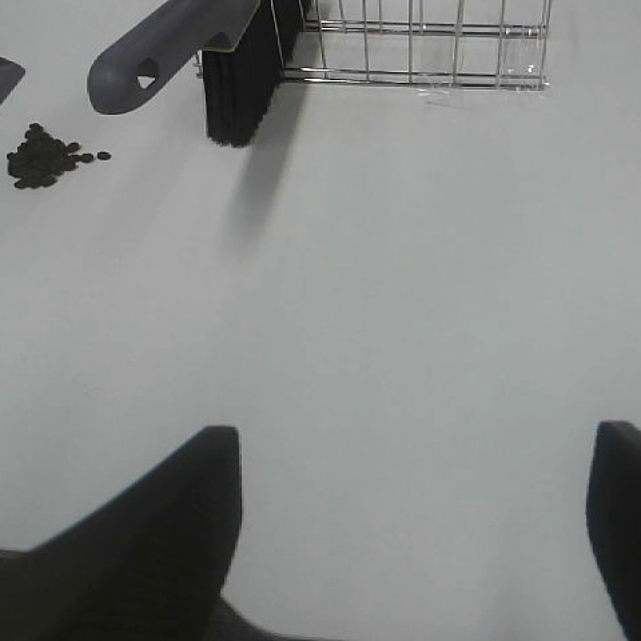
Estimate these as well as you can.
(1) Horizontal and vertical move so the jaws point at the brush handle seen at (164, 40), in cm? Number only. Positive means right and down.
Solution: [-13, -7]
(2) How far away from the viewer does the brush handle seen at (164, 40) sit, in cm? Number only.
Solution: 38
